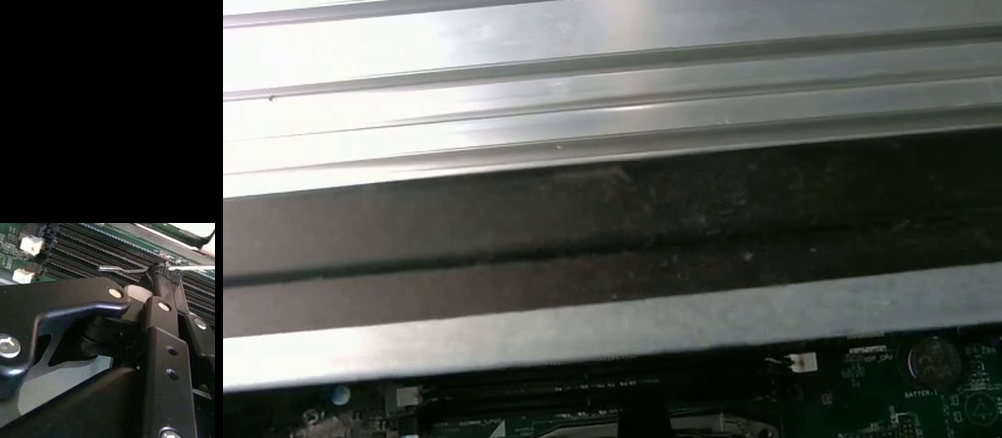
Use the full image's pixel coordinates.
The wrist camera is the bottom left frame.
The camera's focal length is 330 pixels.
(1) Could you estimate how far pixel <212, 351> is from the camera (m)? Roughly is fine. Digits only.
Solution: 0.11
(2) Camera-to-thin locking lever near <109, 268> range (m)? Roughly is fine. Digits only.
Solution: 0.18
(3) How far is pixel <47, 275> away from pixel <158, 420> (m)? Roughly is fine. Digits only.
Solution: 0.14
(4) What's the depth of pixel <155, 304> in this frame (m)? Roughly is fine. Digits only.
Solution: 0.12
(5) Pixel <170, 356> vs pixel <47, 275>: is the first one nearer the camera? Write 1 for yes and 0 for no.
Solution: 1
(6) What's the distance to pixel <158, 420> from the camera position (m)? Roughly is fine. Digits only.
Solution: 0.07
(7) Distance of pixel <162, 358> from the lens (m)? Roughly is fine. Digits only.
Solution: 0.09
